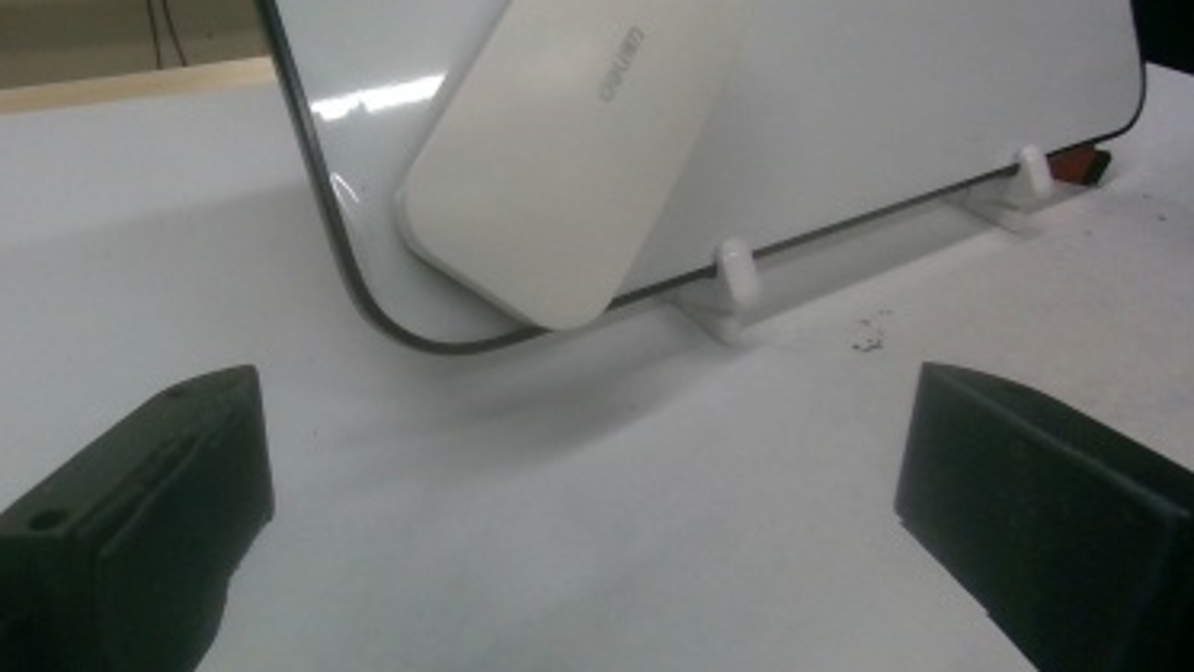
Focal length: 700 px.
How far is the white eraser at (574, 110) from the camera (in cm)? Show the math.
True size ≈ 6.0 cm
Endpoints: (478, 57), (681, 168)
Apparent size = √((681 - 478)² + (168 - 57)²) = 231 px
Distance = focal length · true size / apparent size = 700 · 6.0 / 231 = 18.2 cm
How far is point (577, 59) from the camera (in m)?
0.175
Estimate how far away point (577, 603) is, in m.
0.171
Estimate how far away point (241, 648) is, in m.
0.160
